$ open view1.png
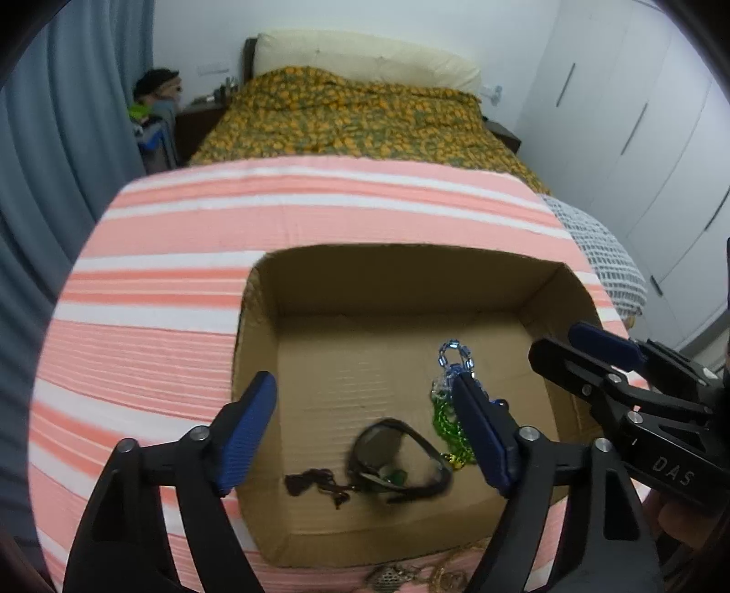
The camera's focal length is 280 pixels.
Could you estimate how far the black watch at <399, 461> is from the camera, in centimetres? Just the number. 18.0
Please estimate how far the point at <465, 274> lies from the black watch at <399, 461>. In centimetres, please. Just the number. 15.1
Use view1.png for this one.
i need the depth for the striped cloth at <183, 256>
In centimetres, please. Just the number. 25.6
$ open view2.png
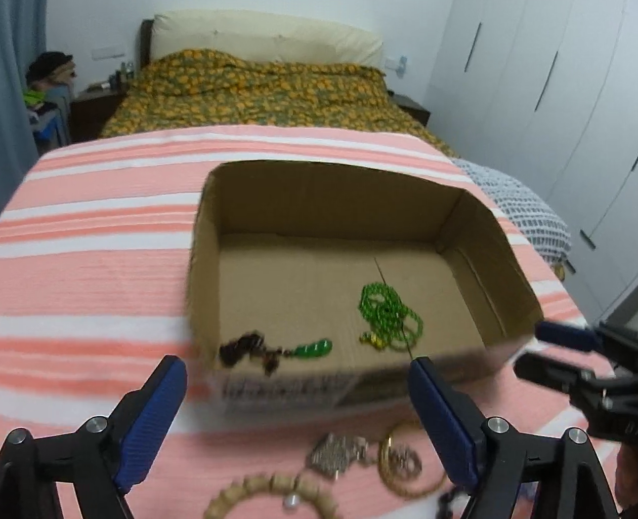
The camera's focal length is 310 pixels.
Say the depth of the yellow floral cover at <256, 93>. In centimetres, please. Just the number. 150.7
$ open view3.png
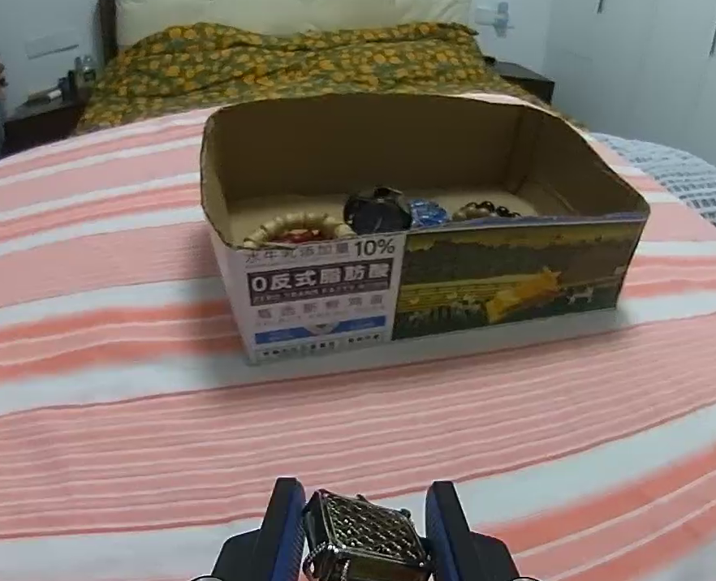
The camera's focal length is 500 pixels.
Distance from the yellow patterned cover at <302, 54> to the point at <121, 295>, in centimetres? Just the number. 178.4
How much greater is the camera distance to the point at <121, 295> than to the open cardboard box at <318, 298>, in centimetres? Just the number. 5.5
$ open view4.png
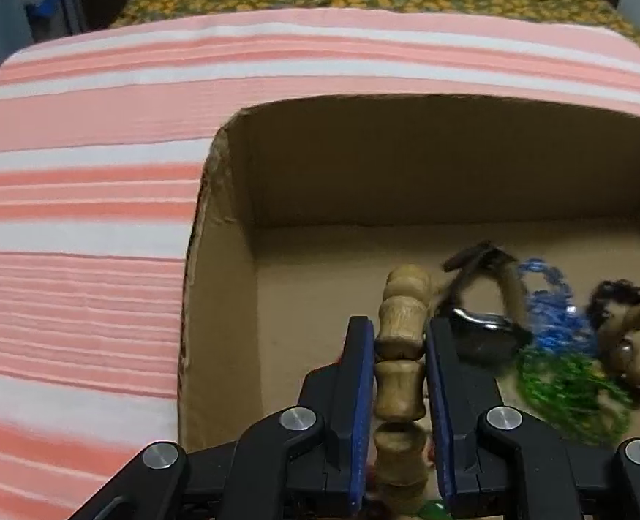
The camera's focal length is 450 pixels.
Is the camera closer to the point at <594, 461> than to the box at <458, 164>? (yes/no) yes
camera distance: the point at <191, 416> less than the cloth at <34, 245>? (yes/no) yes
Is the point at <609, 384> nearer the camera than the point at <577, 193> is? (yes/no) yes
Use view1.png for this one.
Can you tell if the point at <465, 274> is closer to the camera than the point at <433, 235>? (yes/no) yes
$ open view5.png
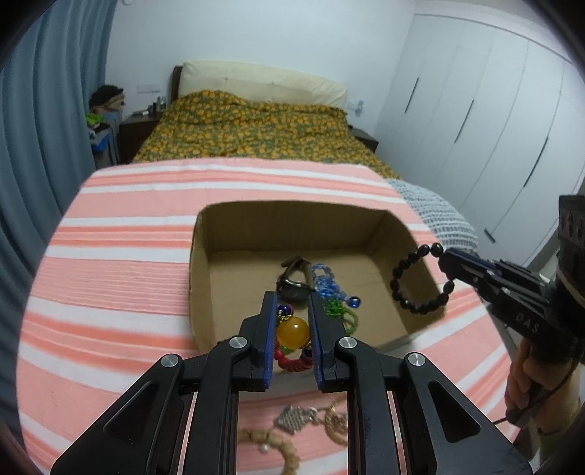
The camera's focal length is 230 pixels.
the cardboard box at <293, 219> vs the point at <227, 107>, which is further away point at <227, 107>
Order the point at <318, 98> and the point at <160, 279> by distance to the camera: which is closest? point at <160, 279>
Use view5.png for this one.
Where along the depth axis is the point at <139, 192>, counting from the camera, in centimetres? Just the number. 34.8
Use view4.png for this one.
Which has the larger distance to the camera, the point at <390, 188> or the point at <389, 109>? point at <390, 188>
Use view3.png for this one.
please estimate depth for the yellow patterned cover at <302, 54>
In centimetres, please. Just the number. 181.5
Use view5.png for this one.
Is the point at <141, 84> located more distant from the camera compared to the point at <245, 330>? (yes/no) yes
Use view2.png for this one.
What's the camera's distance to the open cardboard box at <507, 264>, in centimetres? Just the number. 26.4
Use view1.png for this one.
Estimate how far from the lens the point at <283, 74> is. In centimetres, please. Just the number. 114.0
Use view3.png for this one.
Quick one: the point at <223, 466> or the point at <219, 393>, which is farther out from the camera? point at <219, 393>
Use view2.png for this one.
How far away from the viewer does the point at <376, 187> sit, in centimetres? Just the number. 30.0
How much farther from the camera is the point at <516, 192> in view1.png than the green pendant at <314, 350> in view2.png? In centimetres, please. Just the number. 21.5
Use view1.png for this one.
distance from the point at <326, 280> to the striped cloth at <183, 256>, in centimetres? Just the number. 18.1
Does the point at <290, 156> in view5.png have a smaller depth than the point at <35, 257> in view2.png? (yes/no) no
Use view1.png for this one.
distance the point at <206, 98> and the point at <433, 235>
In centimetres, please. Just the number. 197.3
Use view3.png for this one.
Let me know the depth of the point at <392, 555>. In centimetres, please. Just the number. 10.3
